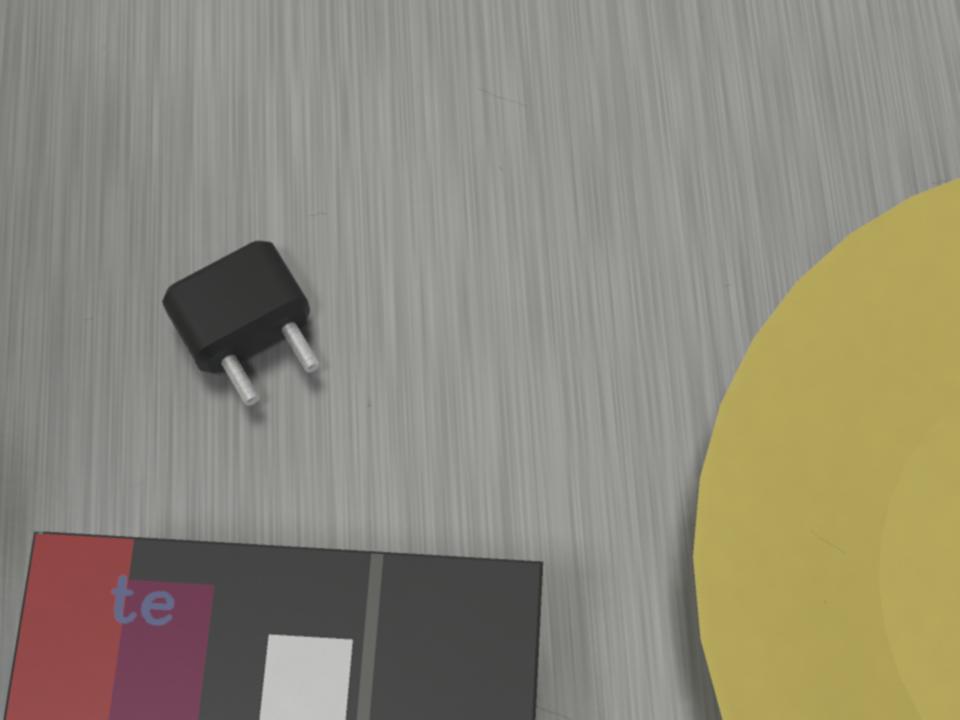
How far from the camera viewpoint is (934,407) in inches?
18.24

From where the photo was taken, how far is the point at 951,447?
460 mm

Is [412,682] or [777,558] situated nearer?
[412,682]

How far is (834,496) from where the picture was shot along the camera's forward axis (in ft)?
1.476

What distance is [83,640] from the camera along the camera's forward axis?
373 mm

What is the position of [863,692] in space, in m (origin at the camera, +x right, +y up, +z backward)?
(0.099, -0.086, -0.432)

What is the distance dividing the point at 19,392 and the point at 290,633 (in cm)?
14.0

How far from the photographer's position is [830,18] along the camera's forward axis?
51.5 centimetres

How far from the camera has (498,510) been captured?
18.02 inches

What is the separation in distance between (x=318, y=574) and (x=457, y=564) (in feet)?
0.103

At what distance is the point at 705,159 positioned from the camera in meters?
0.497

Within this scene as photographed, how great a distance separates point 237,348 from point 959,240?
0.667 feet

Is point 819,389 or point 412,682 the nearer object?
point 412,682

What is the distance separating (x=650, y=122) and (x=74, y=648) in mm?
235

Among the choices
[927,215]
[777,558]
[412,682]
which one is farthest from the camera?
[927,215]

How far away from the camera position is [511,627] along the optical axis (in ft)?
1.228

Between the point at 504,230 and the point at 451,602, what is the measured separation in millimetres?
146

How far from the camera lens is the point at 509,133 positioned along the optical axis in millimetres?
500

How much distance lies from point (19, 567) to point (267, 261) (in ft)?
0.351

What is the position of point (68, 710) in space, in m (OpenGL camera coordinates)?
(-0.090, -0.077, -0.368)

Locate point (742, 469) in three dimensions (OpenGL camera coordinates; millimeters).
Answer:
(69, -29, -441)

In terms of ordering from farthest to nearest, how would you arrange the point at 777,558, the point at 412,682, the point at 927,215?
the point at 927,215
the point at 777,558
the point at 412,682
